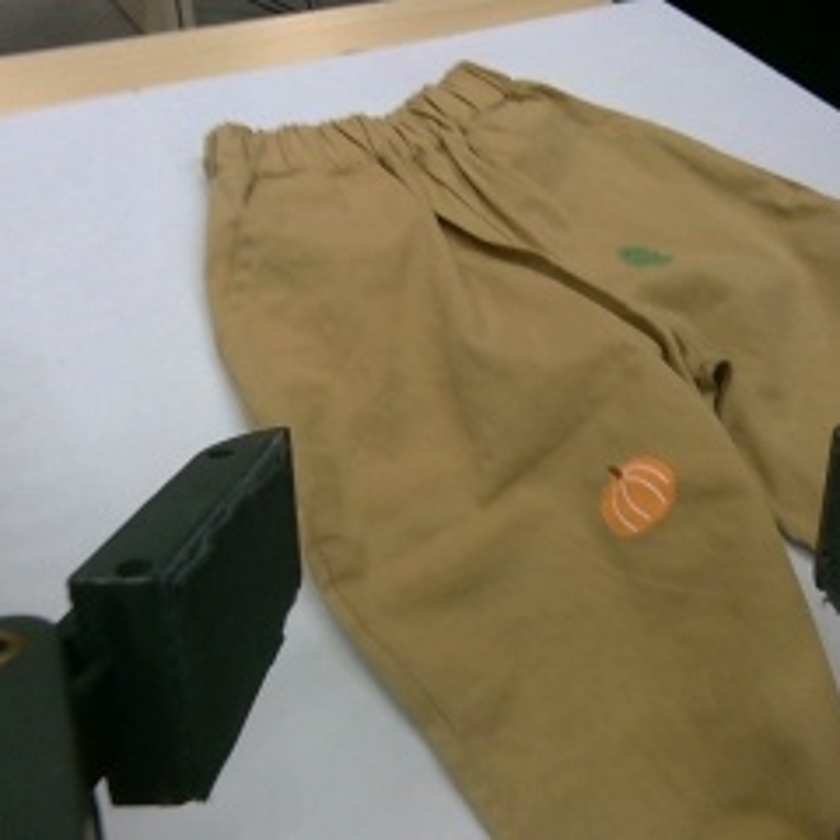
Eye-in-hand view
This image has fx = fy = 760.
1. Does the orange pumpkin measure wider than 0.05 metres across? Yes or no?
no
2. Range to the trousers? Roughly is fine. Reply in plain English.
Its depth is about 0.28 metres.
